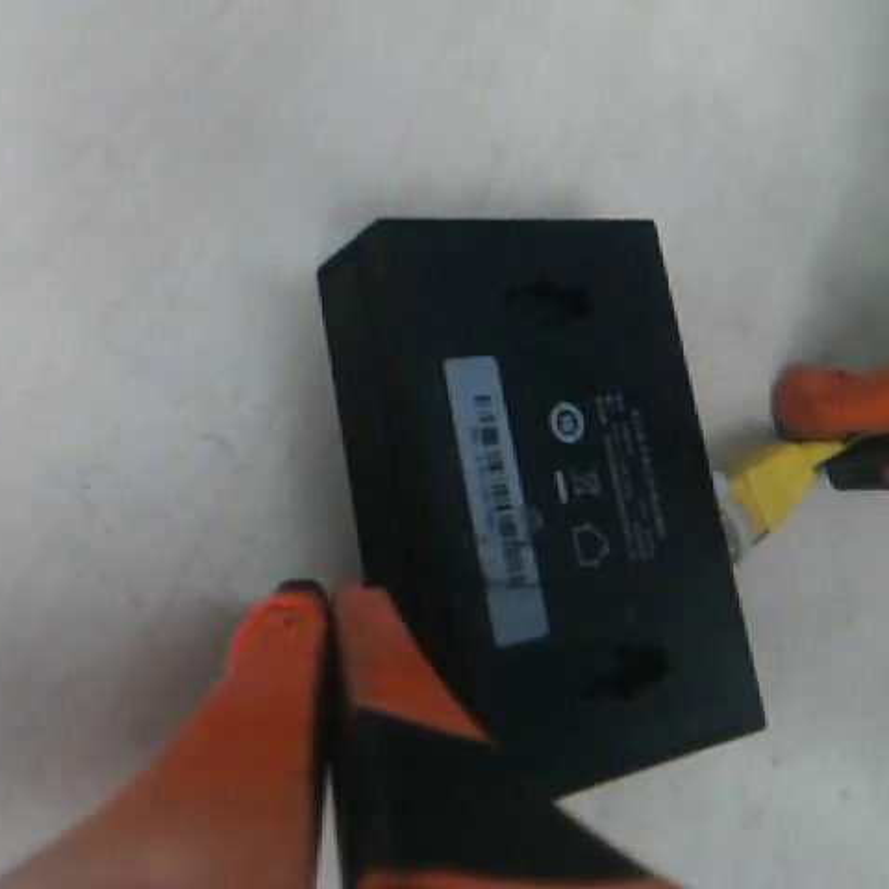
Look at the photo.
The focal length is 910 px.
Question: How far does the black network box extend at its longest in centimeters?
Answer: 8.1

